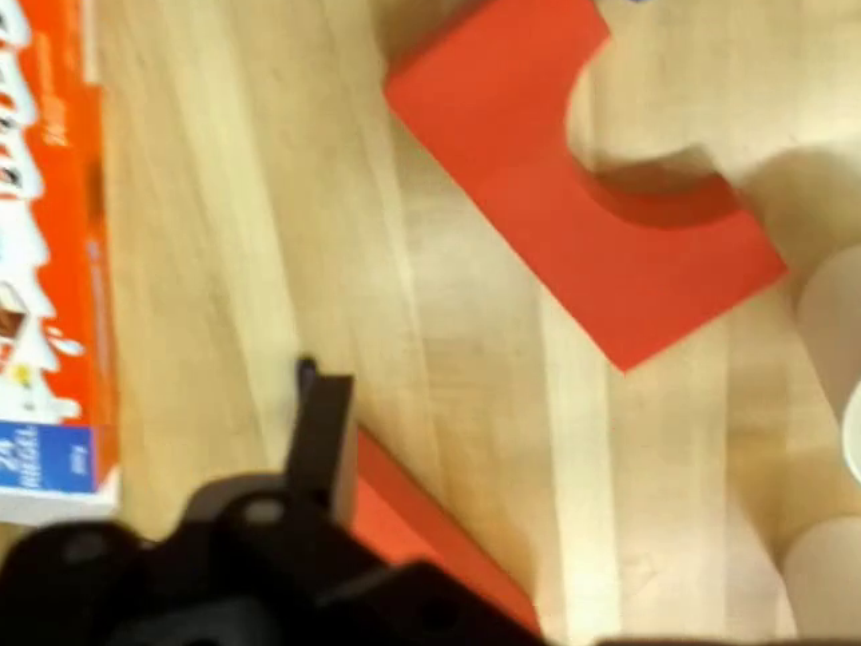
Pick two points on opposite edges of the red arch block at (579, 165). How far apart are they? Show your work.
Actual size ≈ 14.7 cm
Edges: (462, 16), (702, 322)
Size in pixels = √((702 − 462)² + (322 − 16)²) = 389 px
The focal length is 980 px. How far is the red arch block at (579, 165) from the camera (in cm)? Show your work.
Distance from the camera = focal length × actual size / size in pixels = 980 × 14.7 / 389 = 37.0 cm
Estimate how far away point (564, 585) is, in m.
0.48
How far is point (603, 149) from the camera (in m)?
0.38
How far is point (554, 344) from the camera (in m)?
0.42
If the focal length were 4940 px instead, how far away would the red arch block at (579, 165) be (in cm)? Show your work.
Distance from the camera = focal length × actual size / size in pixels = 4940 × 14.7 / 389 = 186.7 cm
